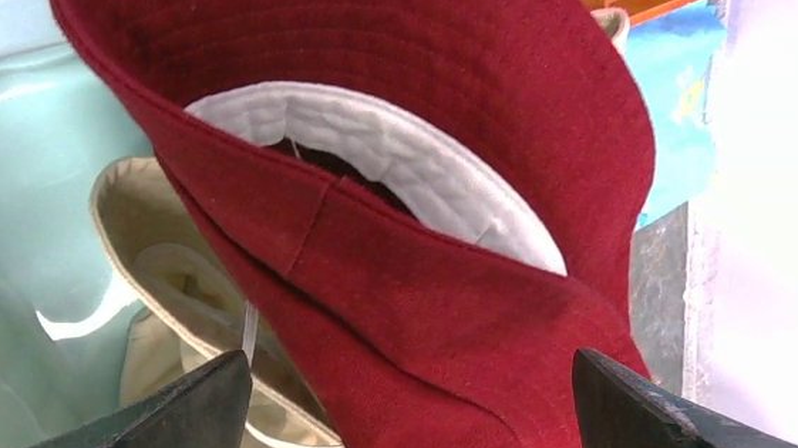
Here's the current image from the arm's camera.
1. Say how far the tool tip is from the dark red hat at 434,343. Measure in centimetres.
~0.9 cm
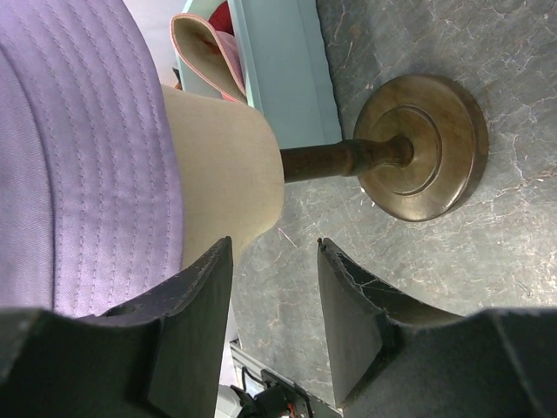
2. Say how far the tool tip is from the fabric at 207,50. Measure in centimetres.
~32.3 cm
